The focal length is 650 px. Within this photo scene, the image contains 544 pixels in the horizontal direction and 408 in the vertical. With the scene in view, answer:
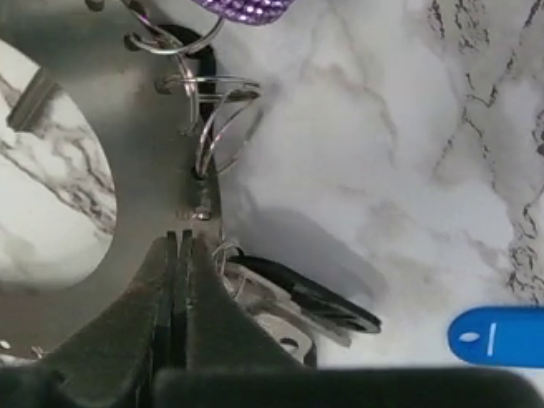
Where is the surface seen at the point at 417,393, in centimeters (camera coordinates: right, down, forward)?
(0.7, 1.0, 3.5)

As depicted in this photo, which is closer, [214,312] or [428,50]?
[214,312]

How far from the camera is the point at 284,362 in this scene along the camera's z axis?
8.3 centimetres

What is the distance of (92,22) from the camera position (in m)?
0.143

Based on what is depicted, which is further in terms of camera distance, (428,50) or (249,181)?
(249,181)

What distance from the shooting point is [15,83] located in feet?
0.523

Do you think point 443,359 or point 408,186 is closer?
point 408,186

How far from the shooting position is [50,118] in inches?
6.48

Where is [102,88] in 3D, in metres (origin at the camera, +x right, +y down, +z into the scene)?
(-0.041, -0.028, 0.152)

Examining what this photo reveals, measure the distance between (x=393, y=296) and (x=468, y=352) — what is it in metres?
0.030

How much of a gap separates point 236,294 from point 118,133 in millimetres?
57

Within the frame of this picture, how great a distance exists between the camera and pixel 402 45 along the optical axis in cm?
14.8

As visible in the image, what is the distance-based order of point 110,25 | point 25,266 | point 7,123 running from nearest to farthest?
point 110,25 → point 7,123 → point 25,266

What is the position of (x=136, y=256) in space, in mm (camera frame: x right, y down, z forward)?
(-38, 15, 182)

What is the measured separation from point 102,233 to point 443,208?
0.094m

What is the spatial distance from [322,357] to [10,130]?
11.5 cm

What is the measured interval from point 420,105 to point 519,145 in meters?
0.026

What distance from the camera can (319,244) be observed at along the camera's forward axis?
18.2cm

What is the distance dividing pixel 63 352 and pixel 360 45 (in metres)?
0.097

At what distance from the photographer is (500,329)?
193 millimetres

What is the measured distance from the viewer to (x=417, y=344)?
202mm

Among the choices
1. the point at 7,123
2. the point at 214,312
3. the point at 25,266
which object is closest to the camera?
the point at 214,312

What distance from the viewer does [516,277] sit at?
0.184 meters
